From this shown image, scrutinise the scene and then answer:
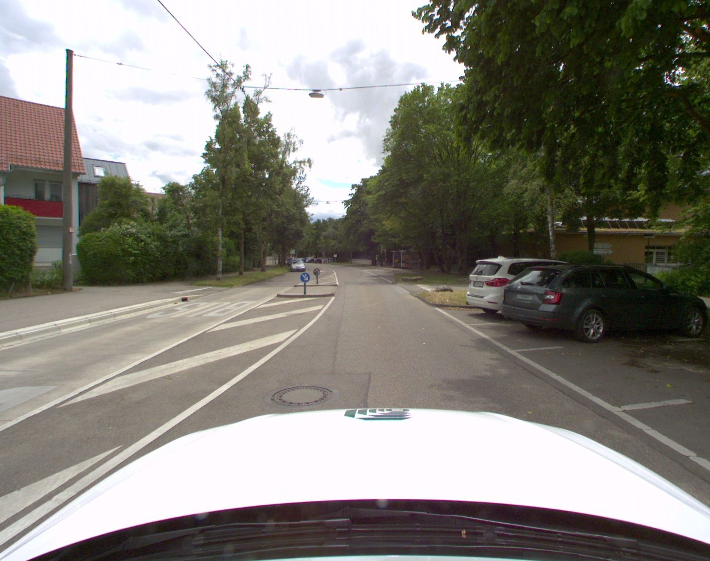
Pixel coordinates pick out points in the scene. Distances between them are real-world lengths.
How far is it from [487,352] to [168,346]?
5.52 metres

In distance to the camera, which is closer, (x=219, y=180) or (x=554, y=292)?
(x=554, y=292)

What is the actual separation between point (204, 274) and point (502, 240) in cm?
2628

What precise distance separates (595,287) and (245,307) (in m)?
9.98

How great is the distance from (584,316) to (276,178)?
25191 millimetres

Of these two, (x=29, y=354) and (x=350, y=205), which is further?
(x=350, y=205)

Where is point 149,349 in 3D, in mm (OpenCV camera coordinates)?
(-3510, 1157, 7067)

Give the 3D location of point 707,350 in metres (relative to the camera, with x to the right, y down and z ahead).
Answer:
(6.11, 1.20, 6.69)

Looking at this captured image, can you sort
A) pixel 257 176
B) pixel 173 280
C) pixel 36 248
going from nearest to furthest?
pixel 36 248
pixel 173 280
pixel 257 176

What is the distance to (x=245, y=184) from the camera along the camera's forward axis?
96.7 ft

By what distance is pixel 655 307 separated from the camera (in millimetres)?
7598

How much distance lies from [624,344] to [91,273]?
68.7 ft

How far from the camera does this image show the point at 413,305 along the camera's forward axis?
42.8 ft

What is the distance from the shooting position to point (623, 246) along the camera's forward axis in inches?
1245

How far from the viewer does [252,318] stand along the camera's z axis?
1060 cm

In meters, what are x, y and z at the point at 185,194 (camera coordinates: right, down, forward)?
(-13.25, -6.76, 31.54)

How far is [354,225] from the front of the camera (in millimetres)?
73700

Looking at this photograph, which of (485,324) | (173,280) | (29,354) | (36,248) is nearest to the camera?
(29,354)

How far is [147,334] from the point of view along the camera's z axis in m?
8.69

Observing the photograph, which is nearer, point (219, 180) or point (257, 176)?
point (219, 180)

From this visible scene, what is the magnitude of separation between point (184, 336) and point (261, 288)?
1354cm

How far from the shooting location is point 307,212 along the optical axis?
196 feet

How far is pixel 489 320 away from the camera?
9932mm
